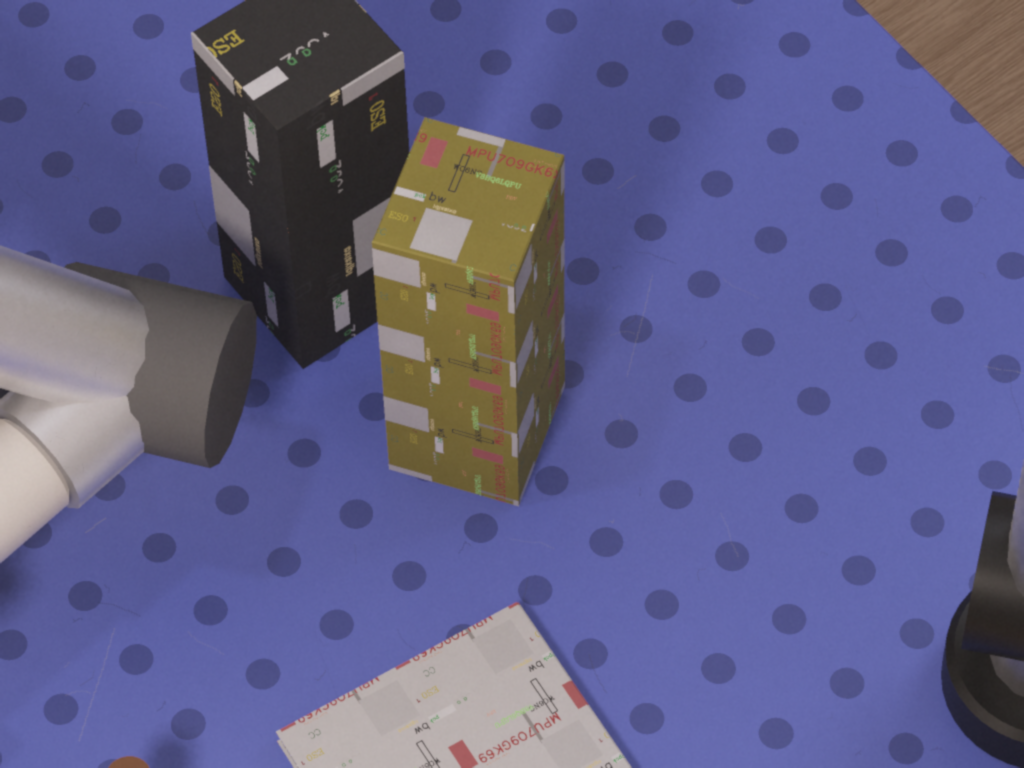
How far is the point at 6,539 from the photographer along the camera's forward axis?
6.150 feet

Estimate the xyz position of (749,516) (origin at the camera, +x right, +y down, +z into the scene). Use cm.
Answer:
(11.9, 6.6, 202.8)

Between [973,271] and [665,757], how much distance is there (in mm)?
323

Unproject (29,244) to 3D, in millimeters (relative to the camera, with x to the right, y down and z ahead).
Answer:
(-252, -73, 2117)

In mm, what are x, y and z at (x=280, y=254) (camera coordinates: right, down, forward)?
(-114, -64, 1996)

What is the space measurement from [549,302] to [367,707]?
0.215m

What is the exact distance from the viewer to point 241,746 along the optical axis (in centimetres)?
196.5

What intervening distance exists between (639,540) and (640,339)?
4.64 inches

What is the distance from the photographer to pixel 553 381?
2.030 m

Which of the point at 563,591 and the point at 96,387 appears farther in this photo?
the point at 563,591

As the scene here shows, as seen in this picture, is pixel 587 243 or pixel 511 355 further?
pixel 587 243

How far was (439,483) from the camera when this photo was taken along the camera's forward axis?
2.039 m

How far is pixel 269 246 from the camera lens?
2005 millimetres

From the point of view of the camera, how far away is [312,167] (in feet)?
6.351

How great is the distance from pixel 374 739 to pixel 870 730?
0.789 ft

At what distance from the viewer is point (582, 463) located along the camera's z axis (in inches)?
80.50

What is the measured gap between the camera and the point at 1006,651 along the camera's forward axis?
6.171 ft

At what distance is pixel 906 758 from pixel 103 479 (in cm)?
41.0

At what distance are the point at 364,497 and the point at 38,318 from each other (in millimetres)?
257

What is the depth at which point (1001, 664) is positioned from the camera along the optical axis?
192.9 cm
